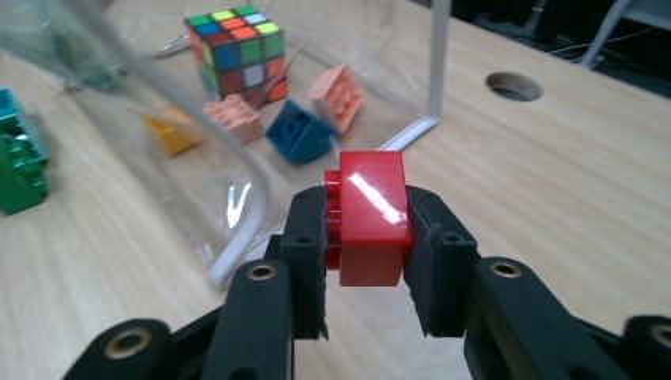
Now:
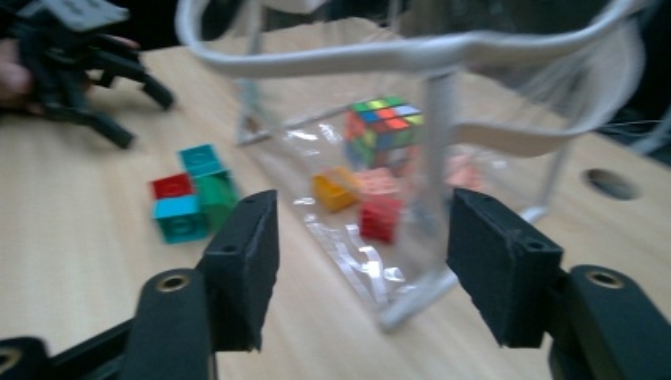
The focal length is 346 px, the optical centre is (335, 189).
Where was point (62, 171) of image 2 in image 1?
out of view
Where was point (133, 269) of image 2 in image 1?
out of view
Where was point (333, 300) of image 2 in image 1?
[156, 260]
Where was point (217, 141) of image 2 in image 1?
[41, 89]
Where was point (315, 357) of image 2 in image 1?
hidden
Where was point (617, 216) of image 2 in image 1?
[520, 118]
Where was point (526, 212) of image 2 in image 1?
[416, 126]
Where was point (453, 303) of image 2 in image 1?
hidden
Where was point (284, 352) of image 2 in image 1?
[73, 338]
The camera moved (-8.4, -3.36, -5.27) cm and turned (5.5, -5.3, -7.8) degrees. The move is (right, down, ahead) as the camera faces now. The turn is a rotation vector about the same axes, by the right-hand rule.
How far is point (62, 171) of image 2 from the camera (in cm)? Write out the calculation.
In image 1: out of view, so can't triangulate
Estimated depth: about 32.6 cm
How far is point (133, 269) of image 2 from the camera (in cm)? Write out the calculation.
In image 1: out of view, so can't triangulate
Estimated depth: about 25.3 cm
